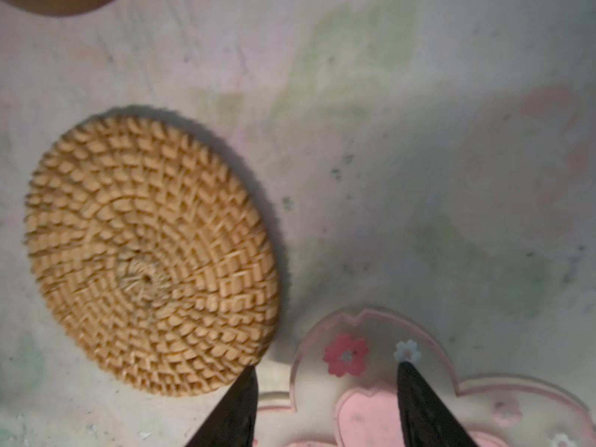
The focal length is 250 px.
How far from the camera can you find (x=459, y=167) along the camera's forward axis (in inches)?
2.90

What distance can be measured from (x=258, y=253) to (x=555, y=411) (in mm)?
120

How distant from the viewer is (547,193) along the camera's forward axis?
69mm

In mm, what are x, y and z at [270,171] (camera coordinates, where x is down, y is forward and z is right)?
(-16, 89, -9)

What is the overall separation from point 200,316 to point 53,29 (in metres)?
0.106

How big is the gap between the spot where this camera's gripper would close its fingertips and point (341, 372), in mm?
10

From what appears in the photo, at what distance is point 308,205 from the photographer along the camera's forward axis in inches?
3.46

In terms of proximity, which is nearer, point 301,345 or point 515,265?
point 515,265

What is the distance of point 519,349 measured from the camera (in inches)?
3.09

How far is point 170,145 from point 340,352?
93mm

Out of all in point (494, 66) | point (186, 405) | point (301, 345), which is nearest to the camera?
point (494, 66)

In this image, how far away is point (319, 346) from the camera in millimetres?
97

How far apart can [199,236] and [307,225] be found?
1.58 inches

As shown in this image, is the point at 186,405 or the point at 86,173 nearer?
the point at 86,173

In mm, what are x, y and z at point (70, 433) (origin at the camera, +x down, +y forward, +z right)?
(106, 145, -121)

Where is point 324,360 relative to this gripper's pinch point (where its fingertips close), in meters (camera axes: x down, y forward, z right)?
(-0.003, 0.006, 0.002)

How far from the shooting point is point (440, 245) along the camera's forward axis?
3.11 inches

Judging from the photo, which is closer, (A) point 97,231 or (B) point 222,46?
(B) point 222,46

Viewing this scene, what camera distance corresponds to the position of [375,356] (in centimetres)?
9.2

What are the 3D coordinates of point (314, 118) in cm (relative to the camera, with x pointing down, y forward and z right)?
(-3.1, 8.2, 0.6)

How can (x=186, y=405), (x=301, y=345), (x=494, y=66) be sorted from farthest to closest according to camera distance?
1. (x=186, y=405)
2. (x=301, y=345)
3. (x=494, y=66)

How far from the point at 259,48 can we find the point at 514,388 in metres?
0.140

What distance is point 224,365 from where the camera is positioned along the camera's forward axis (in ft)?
0.342

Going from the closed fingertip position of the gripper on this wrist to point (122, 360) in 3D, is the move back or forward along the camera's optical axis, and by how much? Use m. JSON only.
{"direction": "forward", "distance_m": 0.025}

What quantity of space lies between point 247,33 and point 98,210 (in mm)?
82

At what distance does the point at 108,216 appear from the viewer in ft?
0.342

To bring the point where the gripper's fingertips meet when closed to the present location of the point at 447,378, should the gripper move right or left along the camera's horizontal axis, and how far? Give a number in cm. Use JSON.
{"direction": "right", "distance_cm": 4.7}
